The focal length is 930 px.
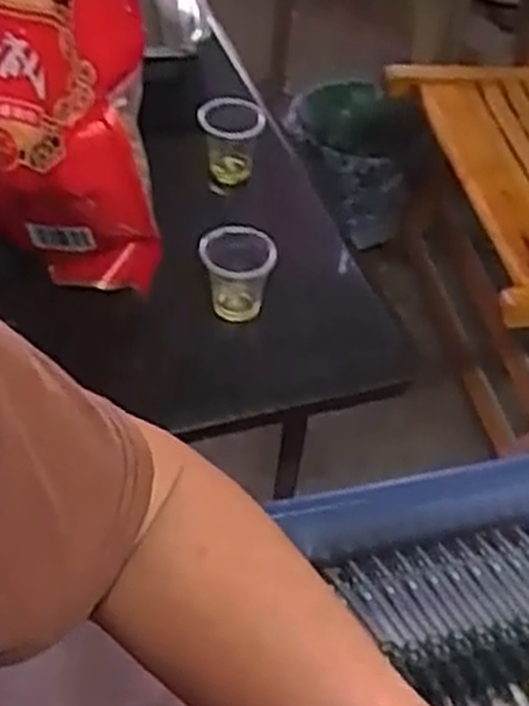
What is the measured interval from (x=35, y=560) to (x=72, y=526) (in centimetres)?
2.2

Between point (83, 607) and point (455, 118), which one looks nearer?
point (83, 607)

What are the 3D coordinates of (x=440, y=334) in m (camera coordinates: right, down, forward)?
(0.273, -0.026, 1.458)

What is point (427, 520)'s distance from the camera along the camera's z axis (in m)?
0.578

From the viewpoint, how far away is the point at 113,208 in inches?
25.01

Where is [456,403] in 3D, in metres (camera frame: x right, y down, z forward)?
(0.274, 0.074, 1.327)

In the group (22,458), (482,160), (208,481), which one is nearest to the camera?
(22,458)

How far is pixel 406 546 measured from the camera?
23.18 inches

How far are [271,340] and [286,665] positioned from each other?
1.316 feet

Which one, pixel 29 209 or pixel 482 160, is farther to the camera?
pixel 482 160

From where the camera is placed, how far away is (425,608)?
550mm

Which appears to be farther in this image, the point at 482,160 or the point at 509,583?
the point at 482,160

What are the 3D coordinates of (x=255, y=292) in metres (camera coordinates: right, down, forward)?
(-0.006, -0.041, 0.673)

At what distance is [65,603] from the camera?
292 millimetres

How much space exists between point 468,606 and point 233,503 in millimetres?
258

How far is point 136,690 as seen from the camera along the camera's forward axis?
959mm

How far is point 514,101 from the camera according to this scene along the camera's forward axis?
4.013 feet

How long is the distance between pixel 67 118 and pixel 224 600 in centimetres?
34.2

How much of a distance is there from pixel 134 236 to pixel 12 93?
0.128 metres

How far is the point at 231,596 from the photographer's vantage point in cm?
32.5

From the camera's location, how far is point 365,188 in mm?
1398

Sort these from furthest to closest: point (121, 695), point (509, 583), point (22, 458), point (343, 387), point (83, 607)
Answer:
1. point (121, 695)
2. point (343, 387)
3. point (509, 583)
4. point (83, 607)
5. point (22, 458)

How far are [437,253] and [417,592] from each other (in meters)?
0.894
